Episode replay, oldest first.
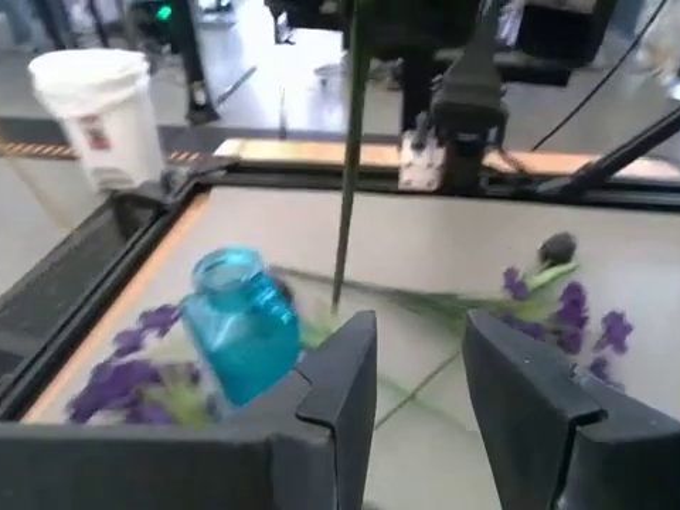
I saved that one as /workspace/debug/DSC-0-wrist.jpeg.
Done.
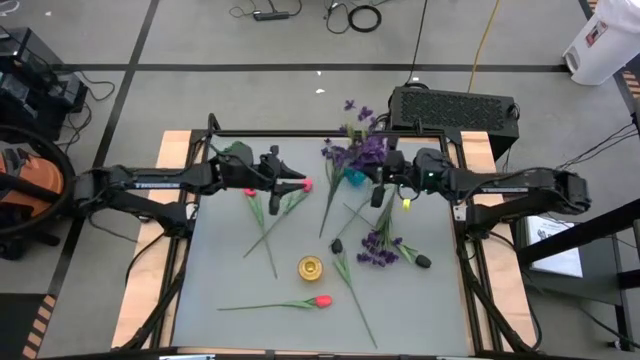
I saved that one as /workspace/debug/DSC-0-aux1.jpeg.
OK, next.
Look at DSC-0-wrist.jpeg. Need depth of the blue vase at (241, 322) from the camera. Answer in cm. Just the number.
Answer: 31.1
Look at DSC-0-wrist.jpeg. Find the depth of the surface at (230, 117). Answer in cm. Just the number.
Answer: 319.3
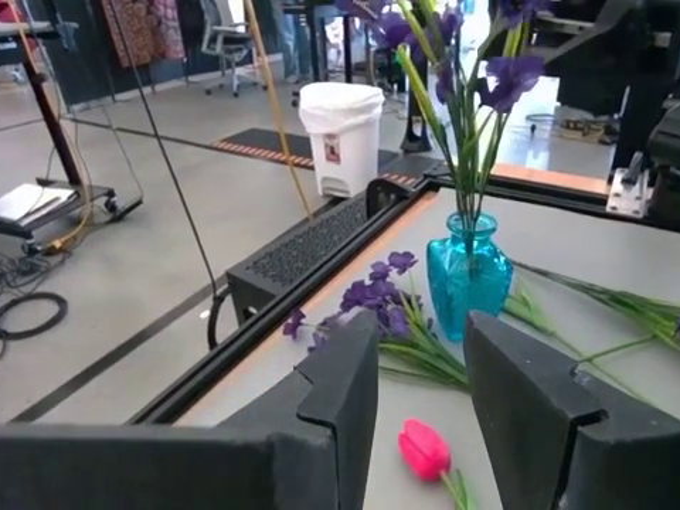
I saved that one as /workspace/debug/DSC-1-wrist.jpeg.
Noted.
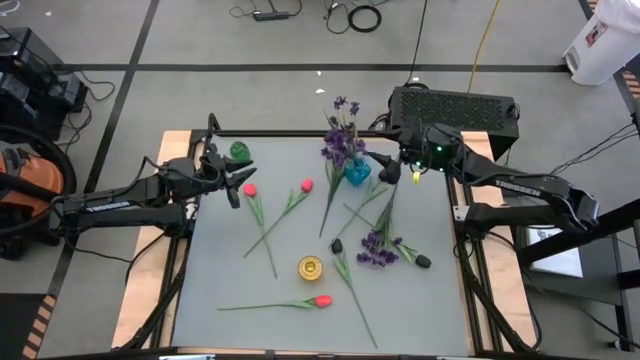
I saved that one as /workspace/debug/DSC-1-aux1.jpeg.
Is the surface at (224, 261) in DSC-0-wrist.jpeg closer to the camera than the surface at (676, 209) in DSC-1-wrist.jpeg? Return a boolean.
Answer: true
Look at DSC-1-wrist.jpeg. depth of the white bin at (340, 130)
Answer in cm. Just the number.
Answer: 246.3
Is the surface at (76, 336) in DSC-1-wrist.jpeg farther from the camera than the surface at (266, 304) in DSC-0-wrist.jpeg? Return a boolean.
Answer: true
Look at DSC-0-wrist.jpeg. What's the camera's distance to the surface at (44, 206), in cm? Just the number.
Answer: 233.0
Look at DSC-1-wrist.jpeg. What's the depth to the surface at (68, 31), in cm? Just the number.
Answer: 224.4
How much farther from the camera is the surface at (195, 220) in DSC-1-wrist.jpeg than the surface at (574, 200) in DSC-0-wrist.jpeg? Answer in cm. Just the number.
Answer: 206.0
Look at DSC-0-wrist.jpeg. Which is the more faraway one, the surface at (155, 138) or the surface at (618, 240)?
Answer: surface at (155, 138)
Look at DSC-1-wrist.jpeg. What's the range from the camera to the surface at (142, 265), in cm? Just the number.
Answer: 228.7
